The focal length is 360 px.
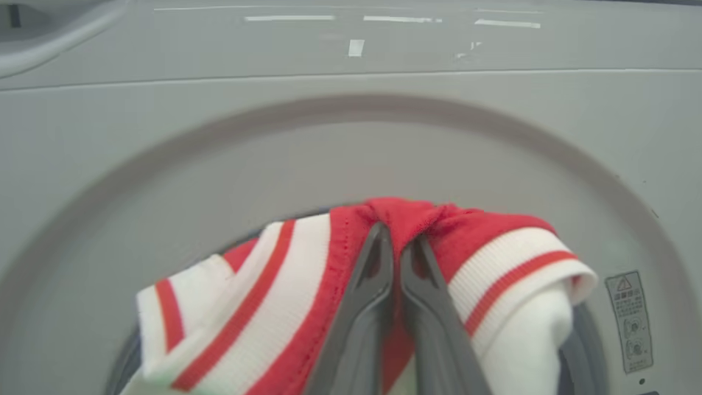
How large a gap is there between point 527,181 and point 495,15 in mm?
86

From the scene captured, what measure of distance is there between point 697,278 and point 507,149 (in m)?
0.15

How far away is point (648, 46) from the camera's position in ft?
0.58

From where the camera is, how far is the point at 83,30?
0.530 feet

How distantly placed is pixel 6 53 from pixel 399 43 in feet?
0.57

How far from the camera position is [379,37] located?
0.17 meters

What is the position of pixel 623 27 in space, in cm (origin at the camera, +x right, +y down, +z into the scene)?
(14.6, -9.2, 17.4)

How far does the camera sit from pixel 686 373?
0.21 meters

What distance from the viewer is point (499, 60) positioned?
17.3cm

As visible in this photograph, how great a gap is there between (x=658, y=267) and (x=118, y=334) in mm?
295

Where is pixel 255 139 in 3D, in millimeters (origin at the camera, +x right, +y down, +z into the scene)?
(-44, -27, 175)

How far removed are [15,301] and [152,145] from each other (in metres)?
0.10

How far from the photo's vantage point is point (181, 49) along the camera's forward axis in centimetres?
16.4

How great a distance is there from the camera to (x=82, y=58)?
16.2 cm

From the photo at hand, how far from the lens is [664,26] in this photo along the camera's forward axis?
17.5cm

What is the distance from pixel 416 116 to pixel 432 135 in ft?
0.04

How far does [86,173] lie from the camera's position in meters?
0.17

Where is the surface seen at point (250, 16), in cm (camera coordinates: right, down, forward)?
(-4.5, -8.2, 16.5)
